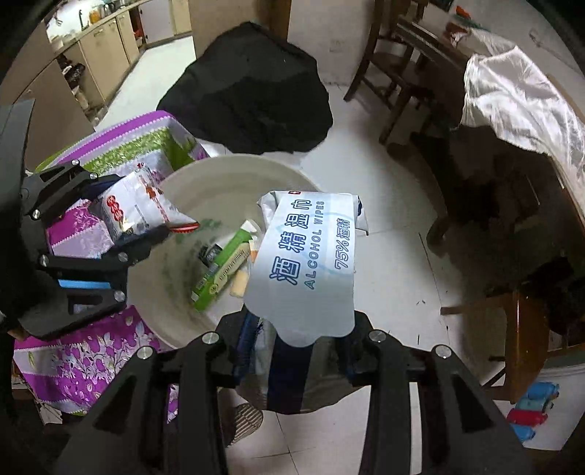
Width of the white alcohol wipes pack at (299, 287) please. Tell me briefly. My estimate is 2 inches.
Farther one, the white alcohol wipes pack at (299, 287) or the black bag at (255, 94)? Tell me briefly. The black bag.
